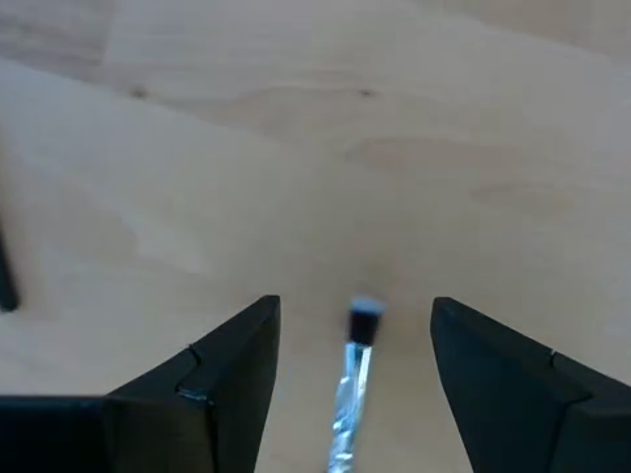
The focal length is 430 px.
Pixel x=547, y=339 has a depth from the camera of 120 mm.
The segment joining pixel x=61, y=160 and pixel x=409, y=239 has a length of 113 mm.
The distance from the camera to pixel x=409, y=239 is 123 mm.
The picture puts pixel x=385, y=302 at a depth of 125 mm.
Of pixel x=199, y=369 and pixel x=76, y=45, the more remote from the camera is pixel x=76, y=45.
